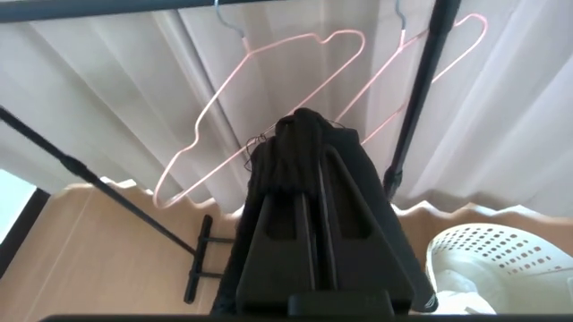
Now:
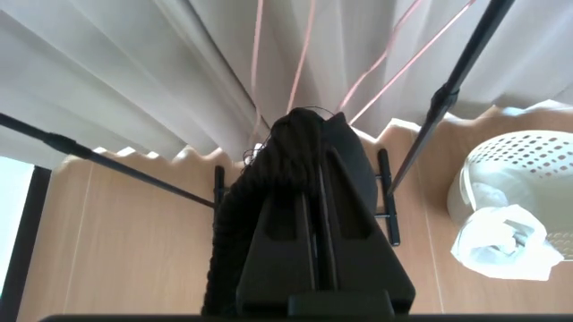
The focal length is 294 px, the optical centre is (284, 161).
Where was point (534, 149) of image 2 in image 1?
[500, 244]
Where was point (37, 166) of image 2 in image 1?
[38, 189]
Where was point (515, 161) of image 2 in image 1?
[484, 253]
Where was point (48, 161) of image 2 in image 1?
[51, 185]
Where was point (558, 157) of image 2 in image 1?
[521, 255]
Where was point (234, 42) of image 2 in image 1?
[237, 109]
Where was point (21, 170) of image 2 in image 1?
[22, 189]
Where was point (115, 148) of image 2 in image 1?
[118, 178]
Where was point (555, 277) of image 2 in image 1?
out of view
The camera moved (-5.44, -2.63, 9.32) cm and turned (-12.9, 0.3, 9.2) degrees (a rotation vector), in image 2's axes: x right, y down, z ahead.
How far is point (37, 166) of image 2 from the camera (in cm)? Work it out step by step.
In image 1: (38, 189)
Lens distortion: small
With the camera's turn undone = (38, 189) rotated by (12.9, -0.3, -9.2) degrees = (40, 162)
Disparity in y = 162 − 166 = -4 px, too small to triangulate
Depth by eye ≈ 157.9 cm
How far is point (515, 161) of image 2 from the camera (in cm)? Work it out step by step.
In image 1: (484, 253)
Lens distortion: small
With the camera's turn undone = (484, 253) rotated by (12.9, -0.3, -9.2) degrees = (482, 153)
Disparity in x = 482 − 515 = -33 px
Pixels from centre = 482 − 284 = 198 px
Depth = (focal length × move right − pixels from centre × move ahead) ÷ disparity = (294 × (-5.44) − 198 × 9.32) ÷ (-33) = (-1599.36 − 1845.36) ÷ (-33) = -3444.72 ÷ (-33) = 104.4 cm
